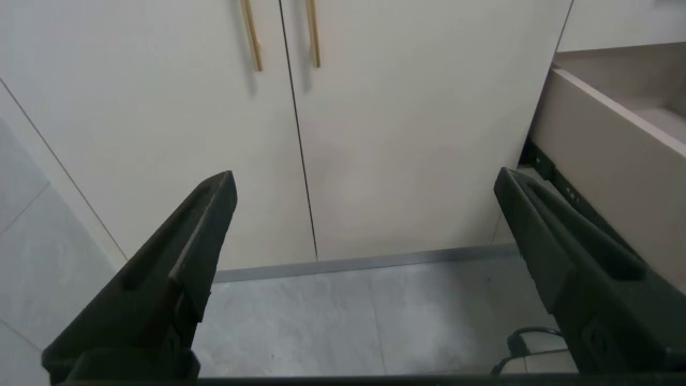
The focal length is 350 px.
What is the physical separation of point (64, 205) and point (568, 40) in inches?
34.46

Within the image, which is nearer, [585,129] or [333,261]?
[585,129]

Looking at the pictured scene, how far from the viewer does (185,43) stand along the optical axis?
1.559 ft

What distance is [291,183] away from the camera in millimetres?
646

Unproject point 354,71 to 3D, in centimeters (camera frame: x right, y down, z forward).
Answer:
(2.0, -18.8, 52.3)

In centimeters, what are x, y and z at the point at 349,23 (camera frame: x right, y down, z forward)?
(1.2, -23.9, 48.0)

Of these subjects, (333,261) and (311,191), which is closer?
(311,191)

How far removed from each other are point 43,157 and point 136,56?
248 millimetres

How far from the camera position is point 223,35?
474 millimetres

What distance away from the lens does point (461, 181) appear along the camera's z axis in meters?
0.68

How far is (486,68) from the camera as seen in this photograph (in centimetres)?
54.0

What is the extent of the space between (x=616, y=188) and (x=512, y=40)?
0.25 meters

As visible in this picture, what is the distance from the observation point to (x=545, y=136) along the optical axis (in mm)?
603

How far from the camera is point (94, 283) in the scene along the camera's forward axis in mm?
686

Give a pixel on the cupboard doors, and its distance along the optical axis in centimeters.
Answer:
(408, 130), 59.7 centimeters

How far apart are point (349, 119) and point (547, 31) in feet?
1.05

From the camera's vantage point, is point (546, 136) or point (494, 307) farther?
point (494, 307)

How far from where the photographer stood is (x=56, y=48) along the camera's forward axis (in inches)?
18.25
